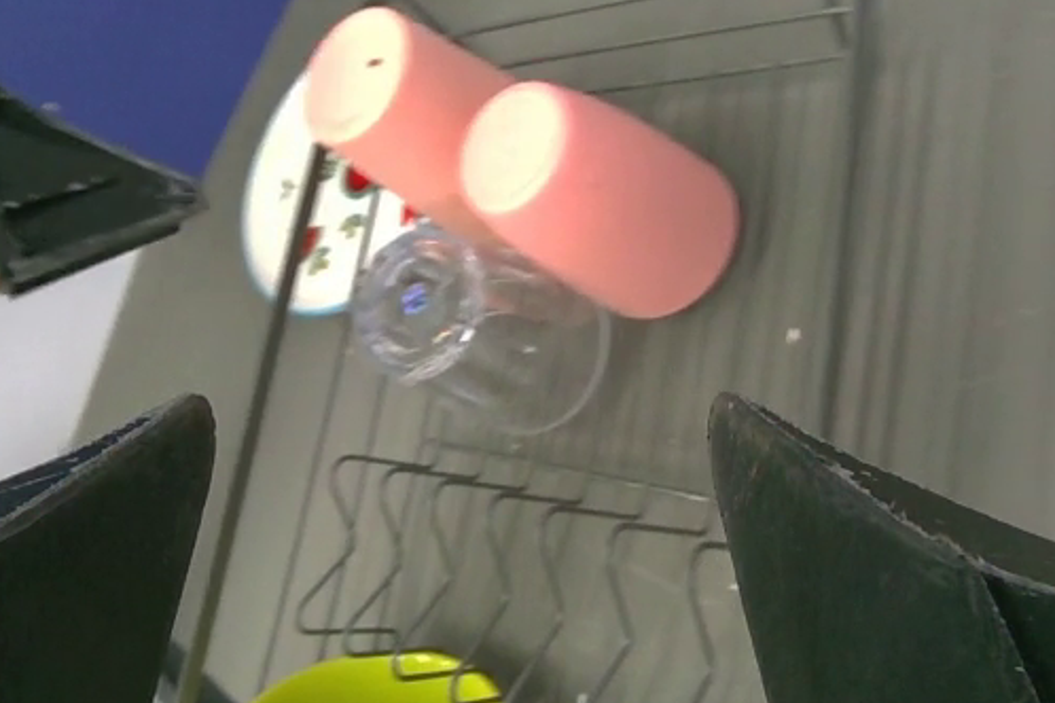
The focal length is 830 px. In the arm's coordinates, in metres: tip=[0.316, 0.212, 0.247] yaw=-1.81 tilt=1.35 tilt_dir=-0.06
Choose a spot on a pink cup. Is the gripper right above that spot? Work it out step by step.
Pink cup: pixel (619, 210)
Going straight down, the gripper lands at: (841, 546)
Offset right in the image ≈ -0.030 m
Offset up in the image ≈ 0.112 m
Image right, in the arm's axes = (cos(yaw), sin(yaw)) = (cos(-1.81), sin(-1.81)) = (-0.237, -0.972)
Image up, in the arm's axes = (-sin(yaw), cos(yaw)) = (0.972, -0.237)
Move = offset right × image right + offset up × image up = -0.030 × (-0.237, -0.972) + 0.112 × (0.972, -0.237) = (0.116, 0.003) m
Goal = tip + move = (0.316, 0.212) + (0.116, 0.003) = (0.432, 0.215) m
Distance to move = √(0.116² + 0.003²) = 0.116 m
Lined up (within 0.02 m)? 0.116 ≥ 0.02, so no
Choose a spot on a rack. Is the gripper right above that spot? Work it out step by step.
Rack: pixel (558, 560)
Going straight down, the gripper lands at: (841, 546)
Offset right in the image ≈ -0.130 m
Offset up in the image ≈ 0.004 m
Image right, in the arm's axes = (cos(yaw), sin(yaw)) = (cos(-1.81), sin(-1.81)) = (-0.237, -0.972)
Image up, in the arm's axes = (-sin(yaw), cos(yaw)) = (0.972, -0.237)
Move = offset right × image right + offset up × image up = -0.130 × (-0.237, -0.972) + 0.004 × (0.972, -0.237) = (0.035, 0.125) m
Goal = tip + move = (0.316, 0.212) + (0.035, 0.125) = (0.351, 0.337) m
Distance to move = √(0.035² + 0.125²) = 0.130 m
Lined up (within 0.02 m)? 0.130 ≥ 0.02, so no
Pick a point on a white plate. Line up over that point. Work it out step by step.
White plate: pixel (350, 204)
Going straight down, the gripper lands at: (841, 546)
Offset right in the image ≈ -0.271 m
Offset up in the image ≈ 0.241 m
Image right, in the arm's axes = (cos(yaw), sin(yaw)) = (cos(-1.81), sin(-1.81)) = (-0.237, -0.972)
Image up, in the arm's axes = (-sin(yaw), cos(yaw)) = (0.972, -0.237)
Move = offset right × image right + offset up × image up = -0.271 × (-0.237, -0.972) + 0.241 × (0.972, -0.237) = (0.298, 0.206) m
Goal = tip + move = (0.316, 0.212) + (0.298, 0.206) = (0.614, 0.418) m
Distance to move = √(0.298² + 0.206²) = 0.362 m
Lined up to begin with (within 0.02 m)? 0.362 ≥ 0.02, so no
